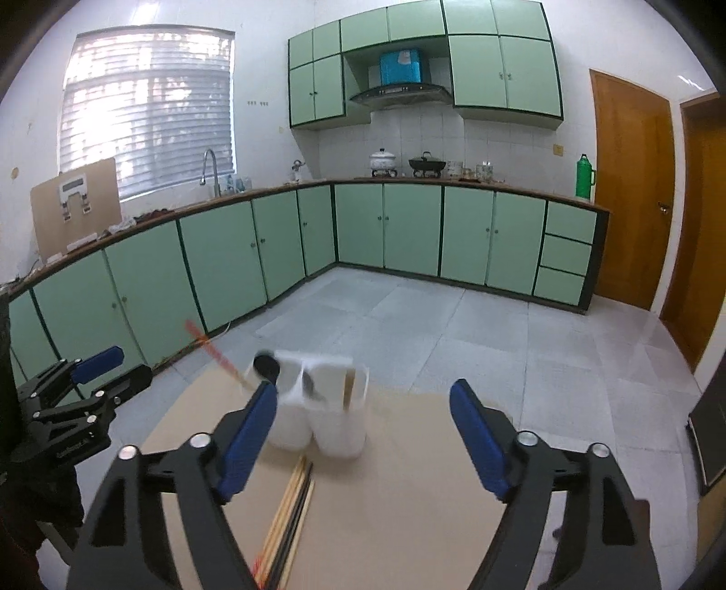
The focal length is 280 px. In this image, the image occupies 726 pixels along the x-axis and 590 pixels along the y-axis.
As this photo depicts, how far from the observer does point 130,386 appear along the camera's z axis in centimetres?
13.2

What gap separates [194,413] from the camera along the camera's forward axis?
39.1 cm

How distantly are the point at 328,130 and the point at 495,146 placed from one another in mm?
1661

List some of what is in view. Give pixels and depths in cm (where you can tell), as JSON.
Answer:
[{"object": "red chopstick", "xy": [213, 350]}, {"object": "tan board", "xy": [408, 476], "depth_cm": 30.1}, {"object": "black spoon", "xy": [267, 366], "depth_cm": 33.1}, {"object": "white two-compartment utensil holder", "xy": [336, 426], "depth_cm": 28.9}, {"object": "grey tiled floor", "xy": [454, 326], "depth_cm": 152.7}]

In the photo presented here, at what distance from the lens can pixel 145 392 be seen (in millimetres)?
1048

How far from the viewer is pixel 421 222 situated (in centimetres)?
192.0

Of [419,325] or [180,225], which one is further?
[419,325]

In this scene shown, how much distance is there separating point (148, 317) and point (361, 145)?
91.84 inches

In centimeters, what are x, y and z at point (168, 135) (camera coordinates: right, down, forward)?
(-131.3, -117.0, 126.6)

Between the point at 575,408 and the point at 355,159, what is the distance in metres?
2.680

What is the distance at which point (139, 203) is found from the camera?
4.119ft

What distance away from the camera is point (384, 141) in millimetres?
2261

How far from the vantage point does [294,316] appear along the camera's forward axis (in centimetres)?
170.8

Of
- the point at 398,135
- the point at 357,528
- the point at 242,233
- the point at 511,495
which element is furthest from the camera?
the point at 398,135

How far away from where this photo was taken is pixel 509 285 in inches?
69.70

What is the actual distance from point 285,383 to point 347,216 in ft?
6.796

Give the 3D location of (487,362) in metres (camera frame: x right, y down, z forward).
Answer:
(0.600, 0.257, 1.228)

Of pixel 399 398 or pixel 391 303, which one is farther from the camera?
pixel 391 303
